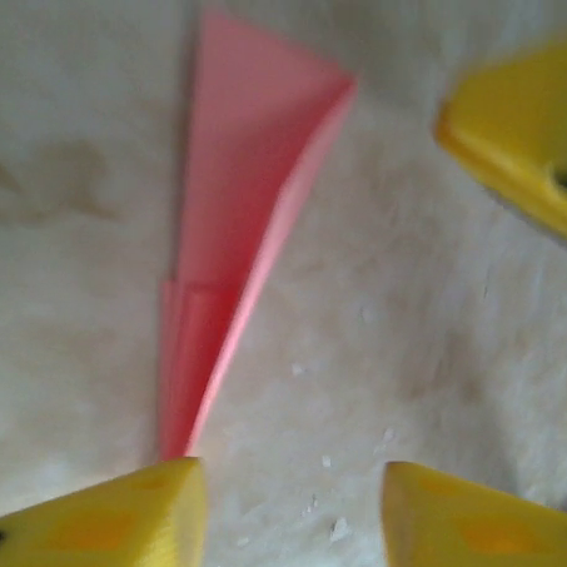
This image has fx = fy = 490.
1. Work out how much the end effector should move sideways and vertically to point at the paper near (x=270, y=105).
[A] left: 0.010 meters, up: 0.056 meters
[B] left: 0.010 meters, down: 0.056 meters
A
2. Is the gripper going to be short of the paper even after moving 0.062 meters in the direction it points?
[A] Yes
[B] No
A
